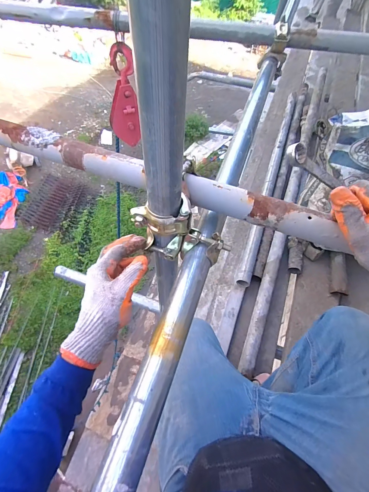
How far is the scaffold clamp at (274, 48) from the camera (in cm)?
76.3
